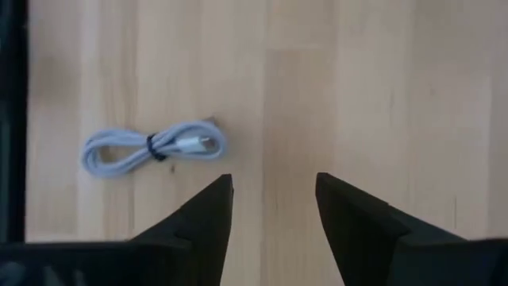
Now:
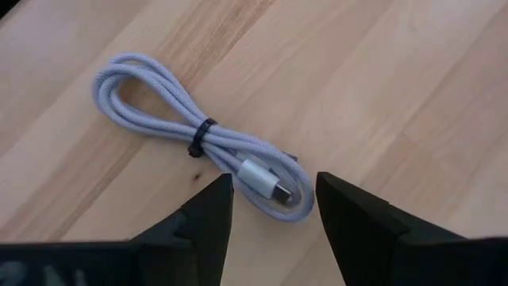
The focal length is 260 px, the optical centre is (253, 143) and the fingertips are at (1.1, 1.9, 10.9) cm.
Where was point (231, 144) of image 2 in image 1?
[168, 137]
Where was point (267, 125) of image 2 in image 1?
[187, 111]
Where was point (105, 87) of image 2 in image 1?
[91, 163]
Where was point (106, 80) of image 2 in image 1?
[90, 157]
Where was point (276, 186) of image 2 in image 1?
[200, 140]
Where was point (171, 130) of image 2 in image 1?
[137, 158]
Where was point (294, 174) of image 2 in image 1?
[205, 128]
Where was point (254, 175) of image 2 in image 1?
[187, 144]
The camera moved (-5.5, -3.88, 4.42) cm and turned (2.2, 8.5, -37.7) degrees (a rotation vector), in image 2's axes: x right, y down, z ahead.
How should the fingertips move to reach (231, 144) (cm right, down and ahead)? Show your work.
In image 1: (168, 137)
Lens distortion: small
Corrected for the turn = (168, 137) rotated by (-2.2, -8.5, 37.7) degrees = (146, 80)
Parallax in x = 146 - 231 = -85 px
Pixels from centre = 146 - 253 = -107 px
Depth = (focal length * move right - pixels from centre * move ahead) / parallax = (260 * (-5.5) - (-107) * 4.42) / (-85) = (-1430 - (-472.94)) / (-85) = -957.06 / (-85) = 11.3 cm
Right of the camera = (x - centre x) * depth / focal length = (231 - 253) * 11.3 / 260 = -1.0 cm
Down from the camera = (y - centre y) * depth / focal length = (144 - 143) * 11.3 / 260 = 0.0 cm
Offset = (right, down, depth) - fingertips = (-1.0, 0.0, 11.3) - (1.1, 1.9, 10.9) = (-2.1, -1.9, 0.4) cm
Between the fingers? maybe
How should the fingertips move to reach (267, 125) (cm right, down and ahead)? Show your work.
In image 1: (187, 111)
Lens distortion: small
Corrected for the turn = (187, 111) rotated by (-2.2, -8.5, 37.7) degrees = (180, 72)
Parallax in x = 180 - 267 = -87 px
Pixels from centre = 180 - 253 = -73 px
Depth = (focal length * move right - pixels from centre * move ahead) / parallax = (260 * (-5.5) - (-73) * 4.42) / (-87) = (-1430 - (-322.66)) / (-87) = -1107.34 / (-87) = 12.7 cm
Right of the camera = (x - centre x) * depth / focal length = (267 - 253) * 12.7 / 260 = 0.7 cm
Down from the camera = (y - centre y) * depth / focal length = (125 - 143) * 12.7 / 260 = -0.9 cm
Offset = (right, down, depth) - fingertips = (0.7, -0.9, 12.7) - (1.1, 1.9, 10.9) = (-0.4, -2.8, 1.8) cm
Between the fingers? no
